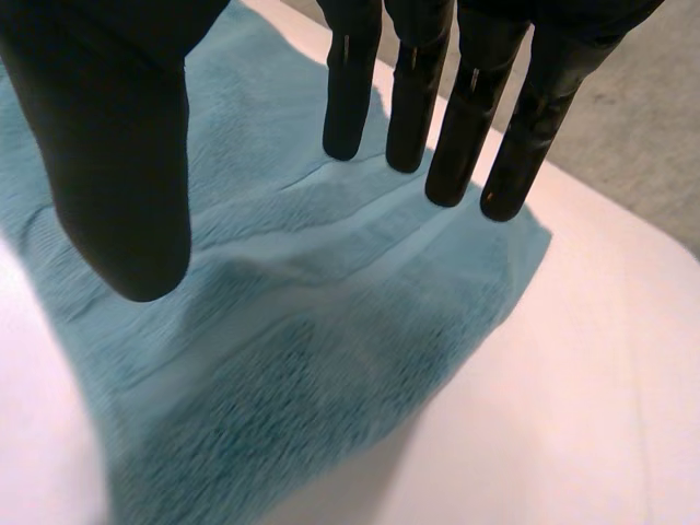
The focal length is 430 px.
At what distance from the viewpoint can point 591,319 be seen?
1.108ft

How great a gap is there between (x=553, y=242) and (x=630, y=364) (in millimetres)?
147

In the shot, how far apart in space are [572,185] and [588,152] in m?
0.064

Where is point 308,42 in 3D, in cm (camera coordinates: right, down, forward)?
(-5.4, -31.6, 62.5)

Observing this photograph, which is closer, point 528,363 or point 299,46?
point 528,363

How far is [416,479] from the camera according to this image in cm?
18.9

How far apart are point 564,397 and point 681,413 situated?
0.113 m

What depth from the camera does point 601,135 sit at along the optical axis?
618 millimetres

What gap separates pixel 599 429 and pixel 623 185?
508mm

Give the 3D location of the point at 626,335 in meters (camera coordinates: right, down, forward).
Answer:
(0.225, 0.062, 0.344)

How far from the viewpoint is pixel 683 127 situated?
0.562m

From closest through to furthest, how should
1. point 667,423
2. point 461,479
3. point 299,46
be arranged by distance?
1. point 461,479
2. point 667,423
3. point 299,46

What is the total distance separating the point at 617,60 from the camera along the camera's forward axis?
569 millimetres

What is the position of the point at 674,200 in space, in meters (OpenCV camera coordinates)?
(0.465, -0.083, 0.605)

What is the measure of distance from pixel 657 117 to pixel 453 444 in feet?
1.922

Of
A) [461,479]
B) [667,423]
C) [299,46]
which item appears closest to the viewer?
[461,479]

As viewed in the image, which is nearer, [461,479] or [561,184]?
[461,479]

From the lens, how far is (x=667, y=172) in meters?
0.594

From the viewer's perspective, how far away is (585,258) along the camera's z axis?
43.0 centimetres

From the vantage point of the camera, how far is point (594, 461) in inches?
9.17

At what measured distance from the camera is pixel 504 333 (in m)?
0.278
